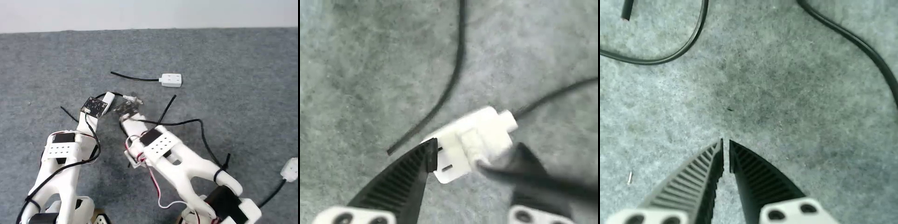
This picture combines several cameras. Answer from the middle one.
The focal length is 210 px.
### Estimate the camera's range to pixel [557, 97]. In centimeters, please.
approximately 13.1 centimeters

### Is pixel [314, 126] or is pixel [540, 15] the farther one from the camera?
pixel [314, 126]

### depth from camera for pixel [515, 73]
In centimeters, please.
approximately 12.8 centimeters

